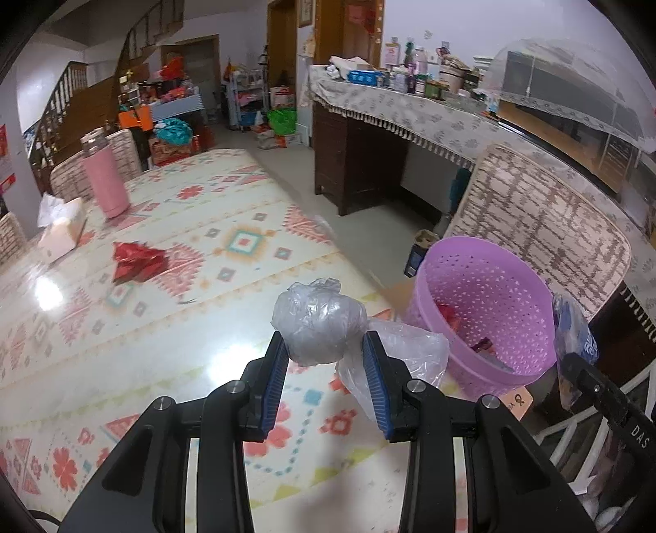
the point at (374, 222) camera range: 1.661 m.
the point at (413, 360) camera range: 0.127 m.
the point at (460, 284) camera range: 0.356 m.
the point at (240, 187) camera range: 0.420 m.
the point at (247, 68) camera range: 2.691 m.
